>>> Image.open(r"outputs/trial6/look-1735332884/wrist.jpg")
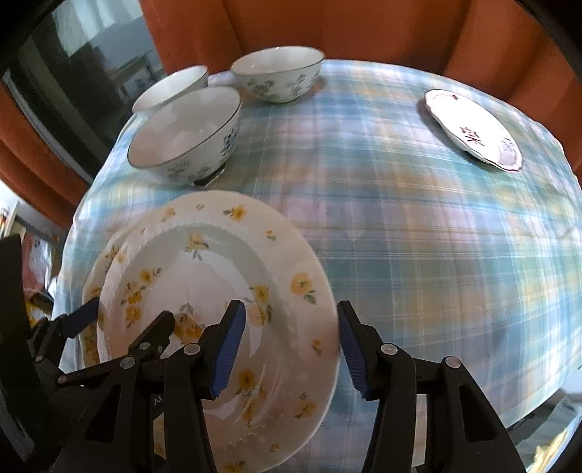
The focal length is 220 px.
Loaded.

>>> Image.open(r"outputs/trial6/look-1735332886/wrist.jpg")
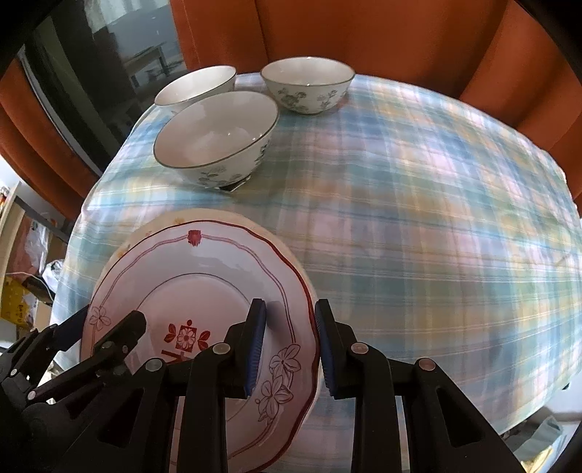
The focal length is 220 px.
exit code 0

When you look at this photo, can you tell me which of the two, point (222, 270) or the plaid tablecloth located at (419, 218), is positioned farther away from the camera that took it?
the plaid tablecloth located at (419, 218)
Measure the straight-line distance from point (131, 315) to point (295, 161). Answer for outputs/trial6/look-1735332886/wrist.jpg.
21.9 cm
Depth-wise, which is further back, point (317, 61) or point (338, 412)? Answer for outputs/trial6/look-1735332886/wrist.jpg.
point (317, 61)
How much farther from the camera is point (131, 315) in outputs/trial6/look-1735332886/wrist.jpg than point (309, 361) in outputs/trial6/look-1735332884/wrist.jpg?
2.3 cm
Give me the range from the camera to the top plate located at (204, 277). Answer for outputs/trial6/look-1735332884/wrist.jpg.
13.6 cm
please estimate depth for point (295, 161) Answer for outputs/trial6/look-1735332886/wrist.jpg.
24.0 cm
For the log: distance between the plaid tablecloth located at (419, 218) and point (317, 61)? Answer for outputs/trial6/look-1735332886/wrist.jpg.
27.2 cm
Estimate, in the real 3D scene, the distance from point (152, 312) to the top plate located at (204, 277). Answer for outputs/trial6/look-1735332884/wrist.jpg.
5.6 cm
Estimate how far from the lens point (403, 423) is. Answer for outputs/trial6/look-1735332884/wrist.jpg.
4.0 cm
